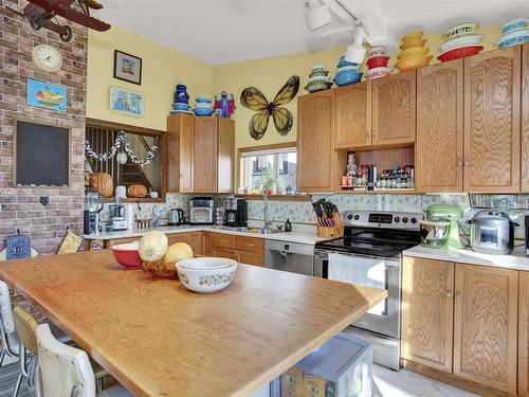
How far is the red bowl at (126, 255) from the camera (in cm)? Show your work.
Opposite edges: (113, 255), (139, 255)
Physical size ≈ 12.2 cm
Size in pixels = 139 − 113 = 26 px
Focal length ≈ 330 px
Distance from the camera = focal length × physical size ÷ size in pixels = 330 × 12.2 ÷ 26 = 154.8 cm
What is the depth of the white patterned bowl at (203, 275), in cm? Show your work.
Opposite edges: (176, 269), (236, 269)
Physical size ≈ 21.9 cm
Size in pixels = 236 − 176 = 60 px
Distance from the camera = focal length × physical size ÷ size in pixels = 330 × 21.9 ÷ 60 = 120.4 cm
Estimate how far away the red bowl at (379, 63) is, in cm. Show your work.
Opposite edges: (366, 63), (388, 60)
Physical size ≈ 20.4 cm
Size in pixels = √((388 − 366)² + (63 − 60)²) = 22 px
Distance from the camera = focal length × physical size ÷ size in pixels = 330 × 20.4 ÷ 22 = 306.0 cm
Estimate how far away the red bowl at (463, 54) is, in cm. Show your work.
Opposite edges: (437, 58), (483, 47)
Physical size ≈ 36.6 cm
Size in pixels = √((483 − 437)² + (58 − 47)²) = 47 px
Distance from the camera = focal length × physical size ÷ size in pixels = 330 × 36.6 ÷ 47 = 257.0 cm
